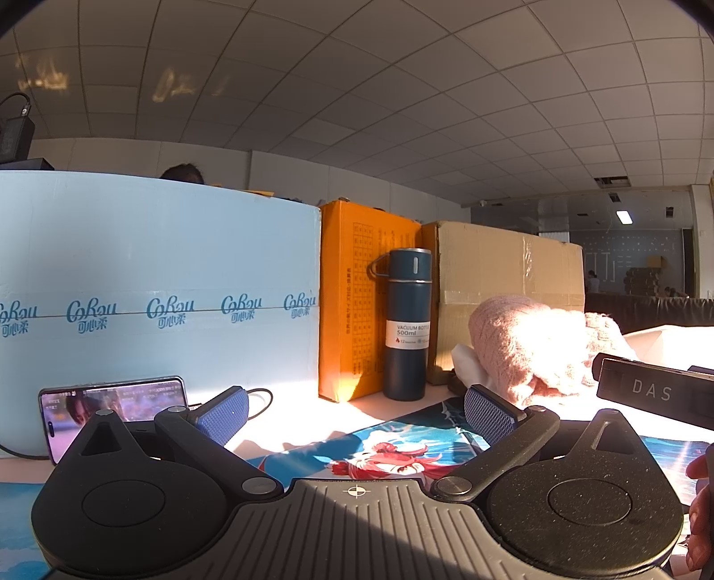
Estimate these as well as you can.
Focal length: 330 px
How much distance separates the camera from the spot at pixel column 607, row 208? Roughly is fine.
471 centimeters

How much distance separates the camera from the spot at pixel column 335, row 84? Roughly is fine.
241 centimeters

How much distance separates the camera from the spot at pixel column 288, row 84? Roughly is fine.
240 centimeters

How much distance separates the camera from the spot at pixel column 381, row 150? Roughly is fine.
389 centimeters

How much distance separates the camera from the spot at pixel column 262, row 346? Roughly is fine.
38 centimeters

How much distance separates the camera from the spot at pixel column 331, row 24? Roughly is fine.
162 centimeters

